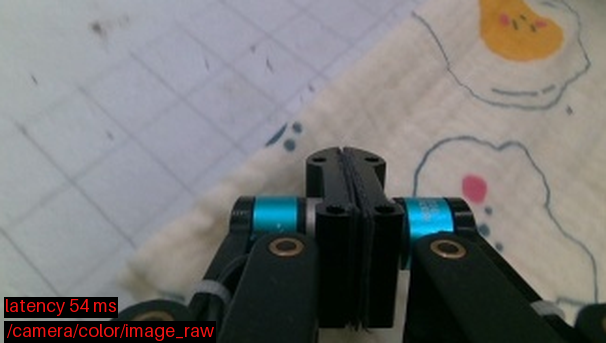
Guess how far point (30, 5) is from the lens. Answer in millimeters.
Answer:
136
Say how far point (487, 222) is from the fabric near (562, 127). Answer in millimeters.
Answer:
53
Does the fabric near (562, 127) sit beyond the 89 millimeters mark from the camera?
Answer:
Yes
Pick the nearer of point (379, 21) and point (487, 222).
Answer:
point (487, 222)
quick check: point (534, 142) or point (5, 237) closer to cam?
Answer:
point (5, 237)
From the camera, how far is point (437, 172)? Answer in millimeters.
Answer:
124
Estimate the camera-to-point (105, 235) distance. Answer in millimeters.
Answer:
104
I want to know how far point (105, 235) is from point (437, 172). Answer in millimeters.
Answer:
96
